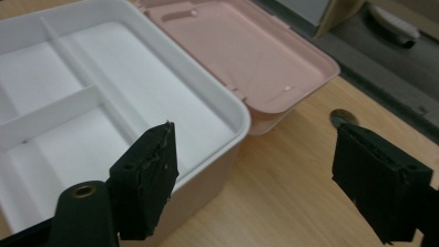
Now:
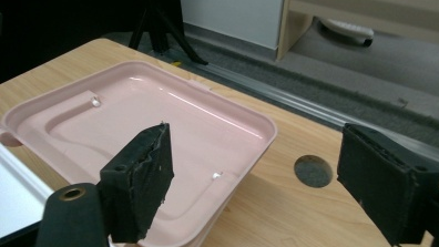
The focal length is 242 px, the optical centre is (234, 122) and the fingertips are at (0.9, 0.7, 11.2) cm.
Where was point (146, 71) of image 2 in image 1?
[234, 0]
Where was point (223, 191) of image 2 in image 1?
[293, 98]
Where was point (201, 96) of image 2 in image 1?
[278, 32]
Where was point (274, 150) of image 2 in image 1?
[316, 97]
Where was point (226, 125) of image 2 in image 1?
[294, 59]
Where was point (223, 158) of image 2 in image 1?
[293, 78]
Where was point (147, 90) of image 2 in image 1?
[232, 16]
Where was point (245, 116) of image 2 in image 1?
[311, 56]
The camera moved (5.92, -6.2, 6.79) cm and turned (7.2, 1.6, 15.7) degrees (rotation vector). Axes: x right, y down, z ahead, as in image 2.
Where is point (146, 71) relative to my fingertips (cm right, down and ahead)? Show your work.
Same point in image 1: (234, 0)
Lens distortion: small
Corrected for the turn = (234, 0) rotated by (-7.2, -1.6, -15.7) degrees = (200, 41)
Parallax in x = 200 - 146 = 54 px
Pixels from centre = 200 - 234 = -34 px
Depth = (focal length · move right - pixels from centre · move ahead) / parallax = (242 · 5.92 - (-34) · 6.79) / 54 = (1432.64 - (-230.86)) / 54 = 1663.5 / 54 = 30.8 cm
Right of the camera = (x - centre x) · depth / focal length = (146 - 234) · 30.8 / 242 = -11.2 cm
Down from the camera = (y - centre y) · depth / focal length = (71 - 122) · 30.8 / 242 = -6.5 cm
From the fingertips = (right, down, depth) - fingertips = (-11.2, -6.5, 30.8) - (0.9, 0.7, 11.2) = (-12.1, -7.2, 19.6) cm
Would the fingertips close on that exact spot? no
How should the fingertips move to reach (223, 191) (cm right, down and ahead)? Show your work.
Same point in image 1: (293, 98)
Lens distortion: small
Corrected for the turn = (293, 98) rotated by (-7.2, -1.6, -15.7) degrees = (281, 114)
Parallax in y = 114 - 191 = -77 px
Pixels from centre = 114 - 122 = -8 px
Depth = (focal length · move down - pixels from centre · move ahead) / parallax = (242 · (-6.2) - (-8) · 6.79) / (-77) = (-1500.4 - (-54.32)) / (-77) = -1446.08 / (-77) = 18.8 cm
Right of the camera = (x - centre x) · depth / focal length = (223 - 234) · 18.8 / 242 = -0.9 cm
Down from the camera = (y - centre y) · depth / focal length = (191 - 122) · 18.8 / 242 = 5.4 cm
From the fingertips = (right, down, depth) - fingertips = (-0.9, 5.4, 18.8) - (0.9, 0.7, 11.2) = (-1.8, 4.7, 7.6) cm
Would the fingertips close on that exact spot? no
